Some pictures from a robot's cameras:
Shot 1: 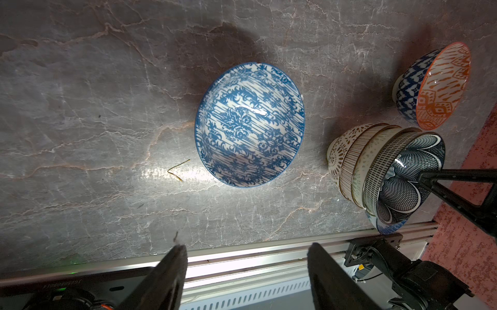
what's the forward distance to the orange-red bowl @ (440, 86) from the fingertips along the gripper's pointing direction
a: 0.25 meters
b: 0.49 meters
a
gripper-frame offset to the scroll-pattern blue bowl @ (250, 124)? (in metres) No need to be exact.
0.00 meters right, 0.02 meters up and 0.15 meters forward
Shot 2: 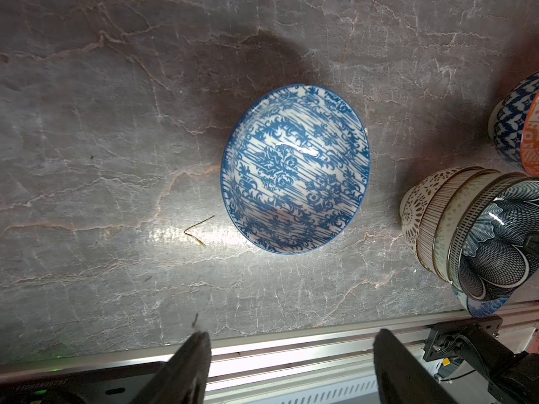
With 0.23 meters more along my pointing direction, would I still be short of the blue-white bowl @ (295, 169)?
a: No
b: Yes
a
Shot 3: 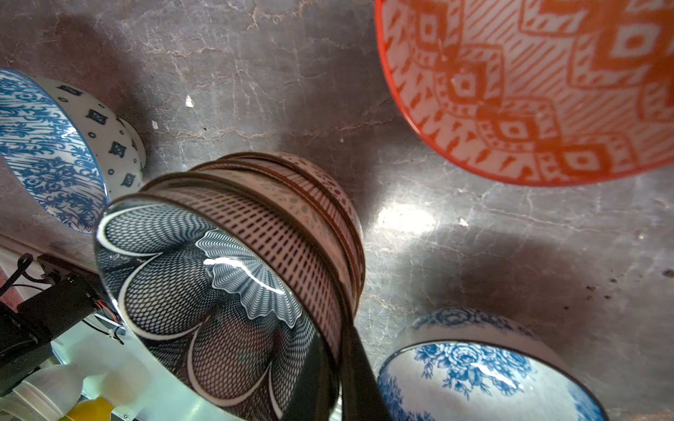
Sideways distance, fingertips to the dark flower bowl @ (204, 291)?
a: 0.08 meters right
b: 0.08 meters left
b
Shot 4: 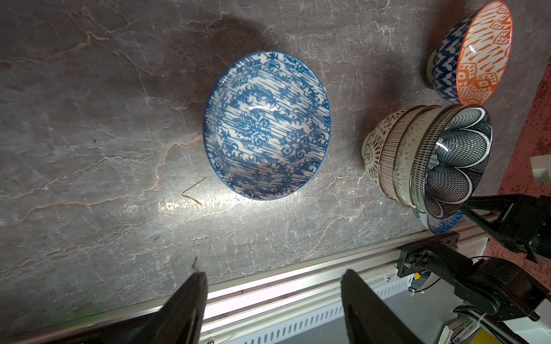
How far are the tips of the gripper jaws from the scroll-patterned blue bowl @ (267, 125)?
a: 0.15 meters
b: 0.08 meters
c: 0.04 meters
a
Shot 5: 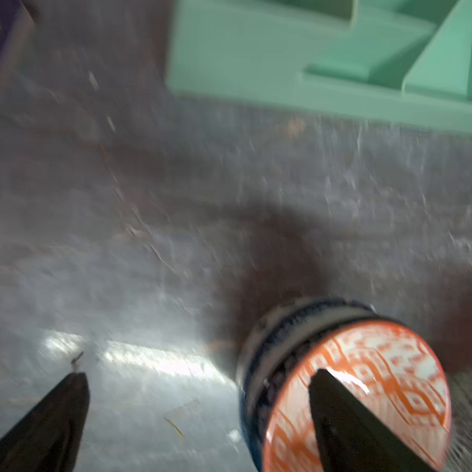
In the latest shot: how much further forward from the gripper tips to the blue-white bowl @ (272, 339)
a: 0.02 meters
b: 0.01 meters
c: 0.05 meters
c
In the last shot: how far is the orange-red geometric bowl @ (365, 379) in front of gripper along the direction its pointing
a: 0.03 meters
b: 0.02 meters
a
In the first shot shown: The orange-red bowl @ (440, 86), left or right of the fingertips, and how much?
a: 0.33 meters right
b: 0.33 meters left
a
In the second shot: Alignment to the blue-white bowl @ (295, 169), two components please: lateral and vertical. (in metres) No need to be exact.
0.00 meters right and 0.02 meters up
